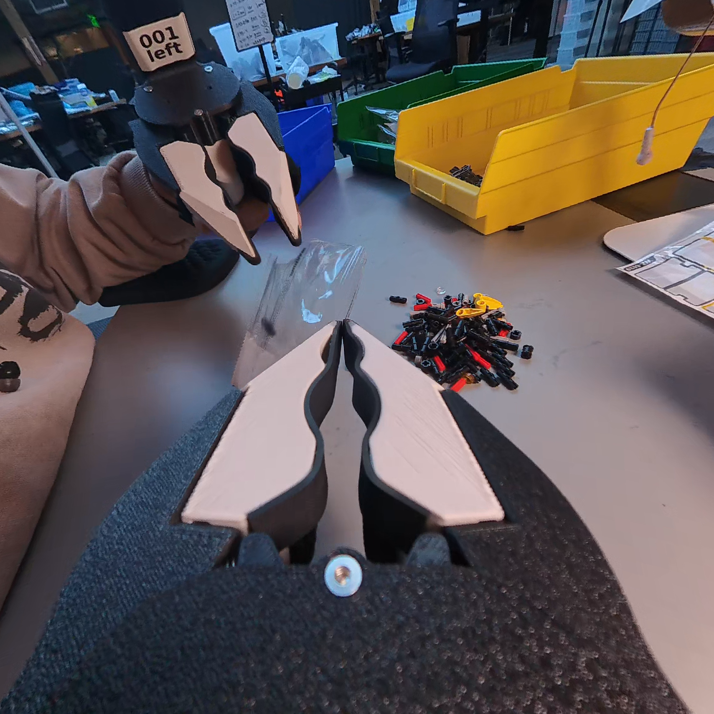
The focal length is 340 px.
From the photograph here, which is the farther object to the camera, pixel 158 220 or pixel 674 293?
pixel 158 220

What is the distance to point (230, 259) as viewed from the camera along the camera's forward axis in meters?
0.431

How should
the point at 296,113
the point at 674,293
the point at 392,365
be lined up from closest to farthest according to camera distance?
the point at 392,365, the point at 674,293, the point at 296,113

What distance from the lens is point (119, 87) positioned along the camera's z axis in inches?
155.17

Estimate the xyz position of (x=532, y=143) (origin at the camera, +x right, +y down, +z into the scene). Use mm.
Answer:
(162, -199, 318)

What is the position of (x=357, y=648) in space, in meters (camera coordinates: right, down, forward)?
(0.000, 0.038, 0.044)

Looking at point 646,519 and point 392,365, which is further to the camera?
point 646,519

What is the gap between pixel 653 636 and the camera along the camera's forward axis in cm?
13.3

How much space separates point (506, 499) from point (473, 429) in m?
0.019

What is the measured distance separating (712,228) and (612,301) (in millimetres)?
107

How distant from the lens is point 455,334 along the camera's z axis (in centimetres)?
25.4

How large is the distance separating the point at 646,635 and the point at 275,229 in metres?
0.531

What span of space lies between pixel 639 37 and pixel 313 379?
6.022 meters

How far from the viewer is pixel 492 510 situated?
0.066 m

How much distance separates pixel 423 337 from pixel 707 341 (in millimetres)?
182

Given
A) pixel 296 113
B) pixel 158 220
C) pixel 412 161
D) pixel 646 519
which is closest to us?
pixel 646 519

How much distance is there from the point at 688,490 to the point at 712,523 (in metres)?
0.015

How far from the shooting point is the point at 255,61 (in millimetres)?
2368

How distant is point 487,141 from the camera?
1.656ft

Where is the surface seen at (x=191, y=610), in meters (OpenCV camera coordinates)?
(-0.024, 0.036, 0.047)

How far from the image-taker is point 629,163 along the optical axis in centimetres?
37.7

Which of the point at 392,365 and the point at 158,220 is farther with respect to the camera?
the point at 158,220

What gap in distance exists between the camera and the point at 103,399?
28.9 cm
